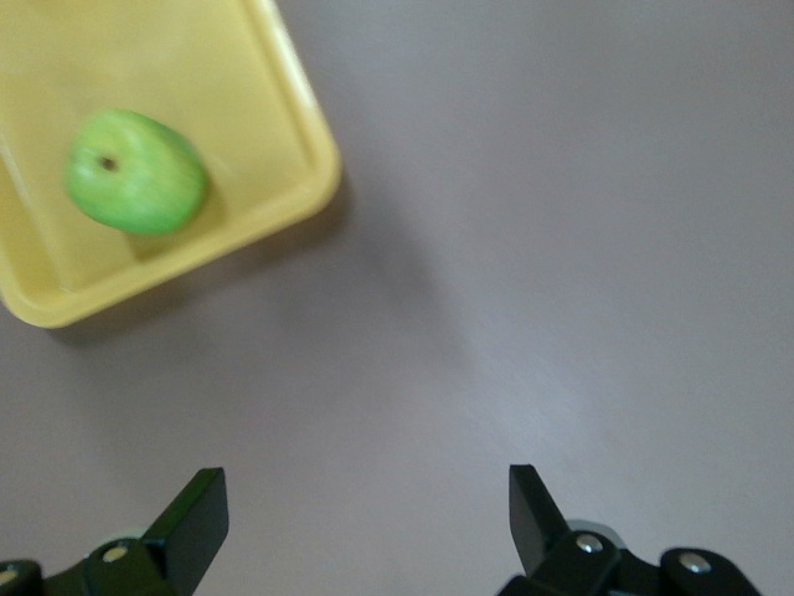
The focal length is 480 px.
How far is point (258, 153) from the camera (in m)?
0.358
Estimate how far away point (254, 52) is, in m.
0.358
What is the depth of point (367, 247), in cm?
35.5
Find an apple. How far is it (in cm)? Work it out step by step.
Pixel: (134, 171)
Opposite edges: (111, 227), (162, 124)
Span in the image = sqrt((162 - 111)**2 + (227 - 124)**2) = 115 px
Actual span ~ 7.4 cm
Depth = focal length * actual span / span in the image = 480 * 7.4 / 115 = 30.9 cm
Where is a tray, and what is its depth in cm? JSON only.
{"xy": [289, 114], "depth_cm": 35.5}
